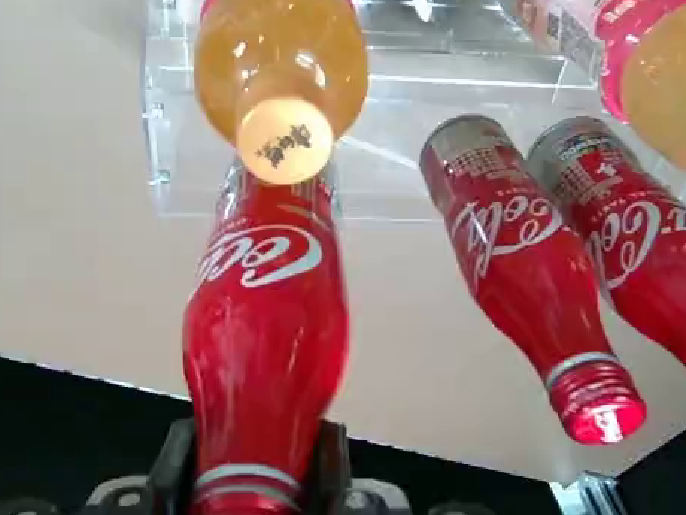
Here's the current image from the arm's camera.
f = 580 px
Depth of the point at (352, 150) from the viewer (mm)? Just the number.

341

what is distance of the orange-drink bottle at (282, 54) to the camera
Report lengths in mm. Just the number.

187

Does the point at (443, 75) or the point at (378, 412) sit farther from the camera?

point at (378, 412)

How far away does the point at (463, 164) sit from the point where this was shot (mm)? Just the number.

300

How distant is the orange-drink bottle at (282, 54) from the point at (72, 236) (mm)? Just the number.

425

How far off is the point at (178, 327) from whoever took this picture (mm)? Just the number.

623

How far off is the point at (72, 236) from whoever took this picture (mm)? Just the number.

535

